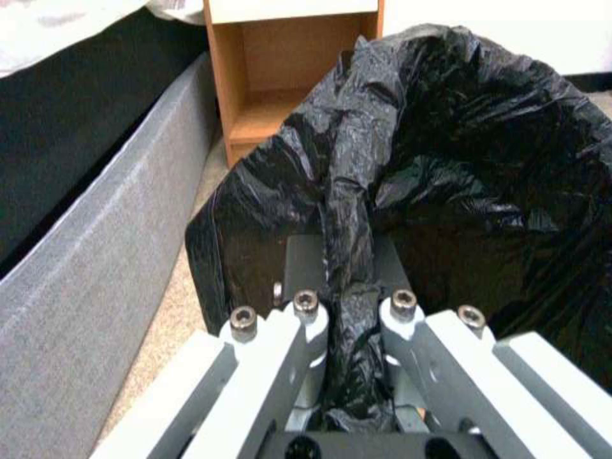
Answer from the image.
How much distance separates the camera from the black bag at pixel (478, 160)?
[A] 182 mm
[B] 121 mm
A
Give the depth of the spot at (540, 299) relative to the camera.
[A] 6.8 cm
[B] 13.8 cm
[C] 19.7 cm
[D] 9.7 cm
C
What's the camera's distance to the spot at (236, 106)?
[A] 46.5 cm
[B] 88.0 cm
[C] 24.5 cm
B
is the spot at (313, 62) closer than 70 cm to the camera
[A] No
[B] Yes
A
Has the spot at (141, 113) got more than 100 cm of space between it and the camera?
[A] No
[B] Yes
A
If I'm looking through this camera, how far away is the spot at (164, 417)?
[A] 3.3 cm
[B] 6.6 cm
B
